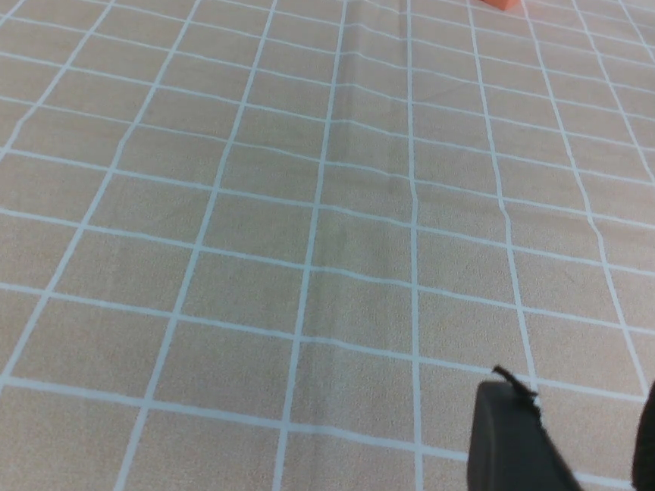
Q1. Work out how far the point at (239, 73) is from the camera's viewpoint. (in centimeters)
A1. 40.6 centimeters

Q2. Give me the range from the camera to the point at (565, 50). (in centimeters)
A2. 54.1 centimeters

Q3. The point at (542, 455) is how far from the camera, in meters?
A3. 0.093 meters

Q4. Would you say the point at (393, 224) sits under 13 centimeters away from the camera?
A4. no

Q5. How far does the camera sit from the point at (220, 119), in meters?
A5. 0.365 meters

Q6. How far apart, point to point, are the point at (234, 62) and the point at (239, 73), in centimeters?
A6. 1.2 centimeters

